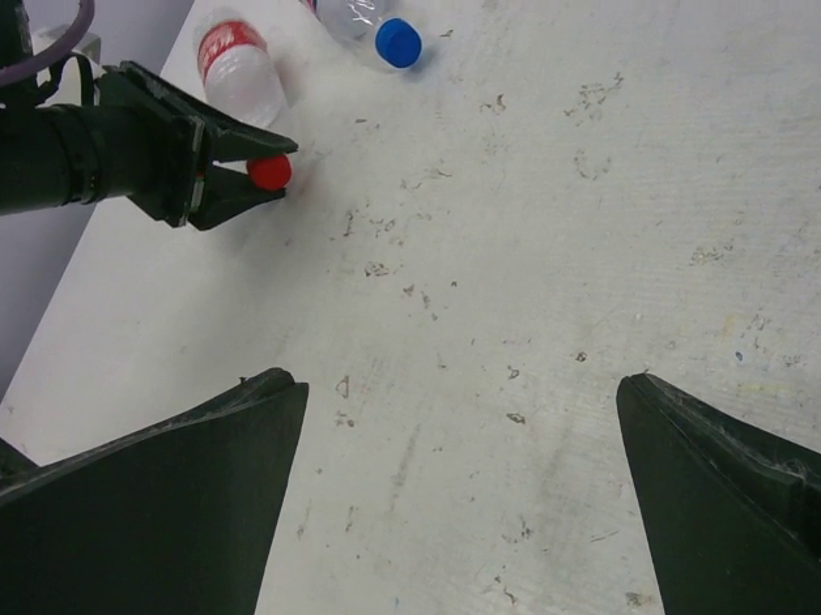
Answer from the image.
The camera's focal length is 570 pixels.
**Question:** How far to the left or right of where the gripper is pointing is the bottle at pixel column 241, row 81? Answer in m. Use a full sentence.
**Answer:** The side offset from the fingertips to the bottle at pixel column 241, row 81 works out to 0.189 m left.

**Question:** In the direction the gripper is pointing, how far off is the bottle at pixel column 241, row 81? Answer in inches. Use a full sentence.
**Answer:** Looking down the gripper's axis, the fingertips are behind the bottle at pixel column 241, row 81 by 14.6 in.

